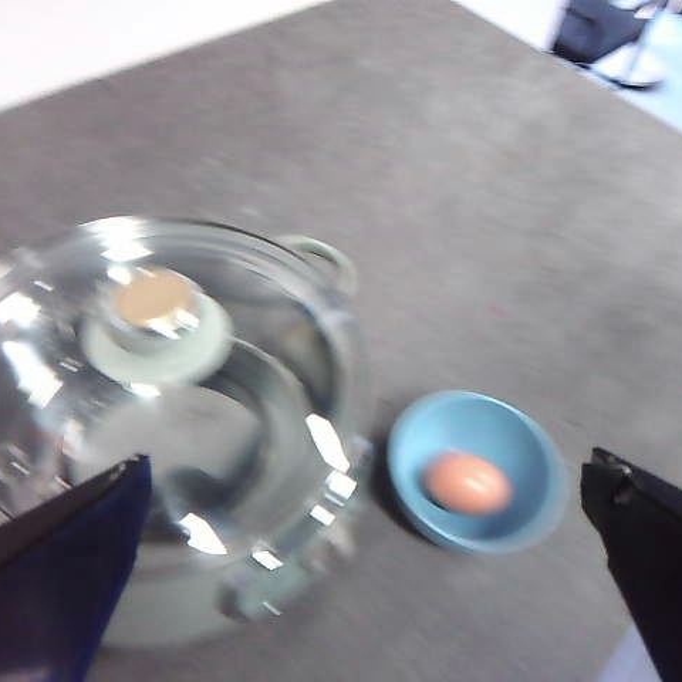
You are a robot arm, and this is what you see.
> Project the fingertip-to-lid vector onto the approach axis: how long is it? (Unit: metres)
0.219 metres
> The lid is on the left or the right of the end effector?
Left
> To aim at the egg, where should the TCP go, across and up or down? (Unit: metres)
Right 0.070 metres and down 0.192 metres
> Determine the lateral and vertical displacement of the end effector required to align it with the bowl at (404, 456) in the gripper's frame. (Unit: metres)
Right 0.025 metres and down 0.176 metres
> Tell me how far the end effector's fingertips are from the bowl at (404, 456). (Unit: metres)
0.351 metres
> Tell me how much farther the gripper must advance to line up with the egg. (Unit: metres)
0.294 metres
